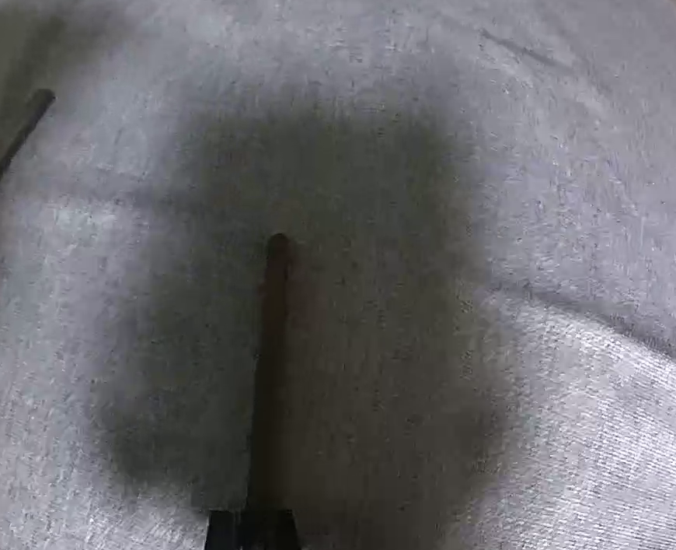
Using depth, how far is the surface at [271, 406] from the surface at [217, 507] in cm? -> around 3.0 centimetres
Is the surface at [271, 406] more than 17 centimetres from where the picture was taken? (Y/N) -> N
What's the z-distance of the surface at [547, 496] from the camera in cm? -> around 12.4 centimetres
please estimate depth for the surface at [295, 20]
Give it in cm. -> around 15.7 centimetres
